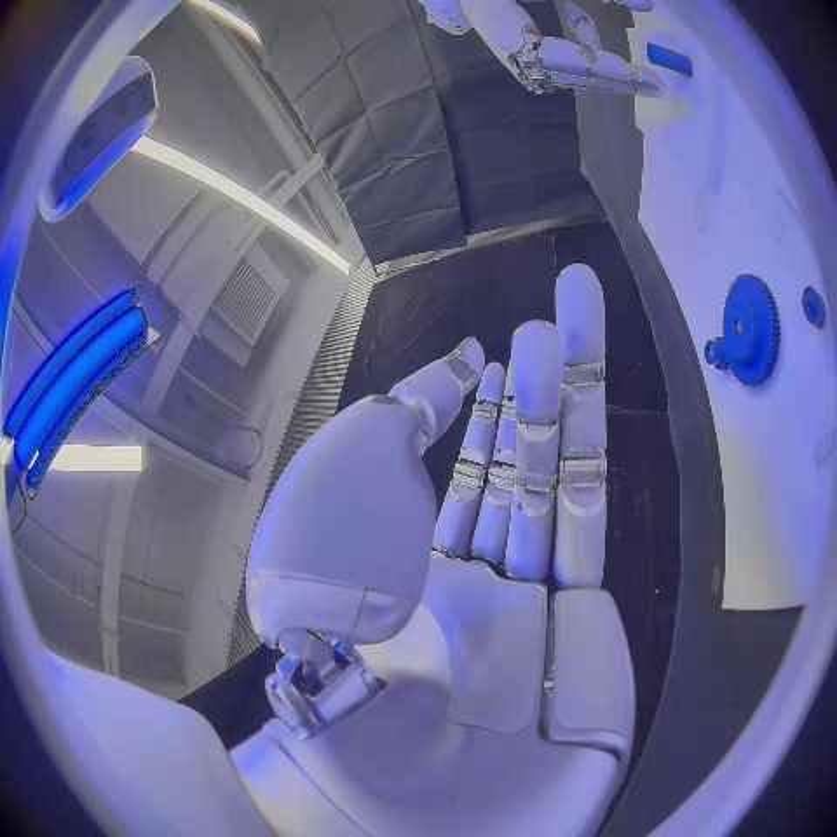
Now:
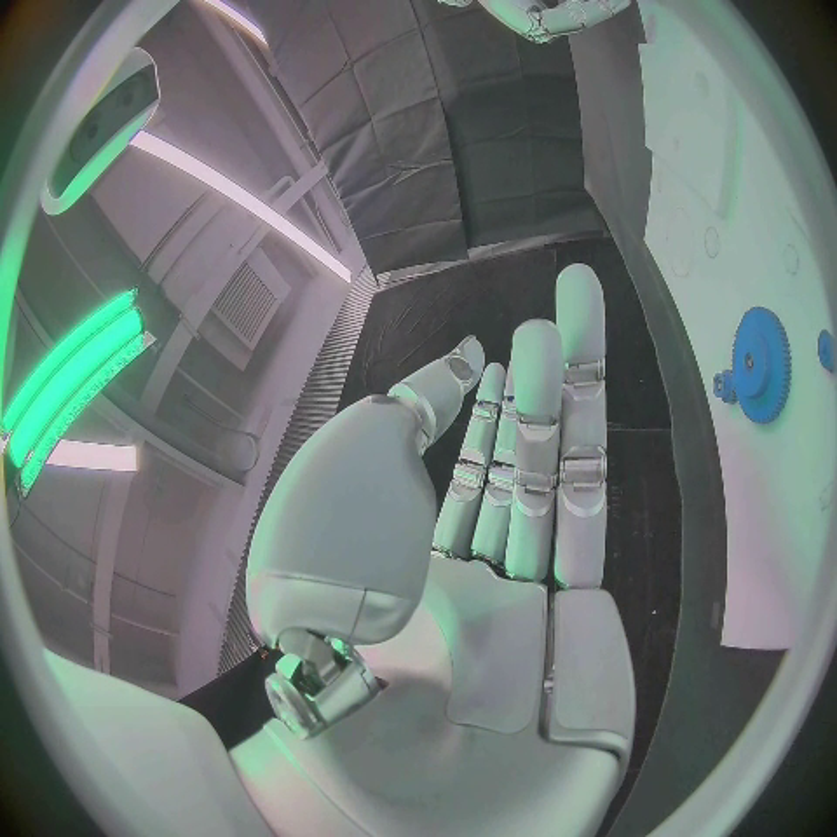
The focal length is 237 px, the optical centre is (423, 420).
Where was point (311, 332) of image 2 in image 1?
[311, 325]
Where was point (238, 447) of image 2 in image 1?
[241, 442]
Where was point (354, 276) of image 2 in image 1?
[353, 267]
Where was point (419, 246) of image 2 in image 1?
[417, 235]
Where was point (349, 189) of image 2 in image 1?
[346, 180]
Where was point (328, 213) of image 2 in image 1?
[325, 206]
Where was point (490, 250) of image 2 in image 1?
[489, 236]
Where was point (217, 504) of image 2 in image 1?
[222, 500]
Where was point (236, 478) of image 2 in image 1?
[240, 473]
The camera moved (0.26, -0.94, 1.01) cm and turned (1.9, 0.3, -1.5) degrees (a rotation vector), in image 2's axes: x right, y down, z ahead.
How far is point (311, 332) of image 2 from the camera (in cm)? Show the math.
Same point in image 1: (311, 325)
Lens distortion: too large to triangulate
Estimated depth ≈ 162.0 cm
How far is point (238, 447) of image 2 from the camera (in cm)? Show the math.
Same point in image 1: (241, 442)
Lens distortion: too large to triangulate
Estimated depth ≈ 125.4 cm
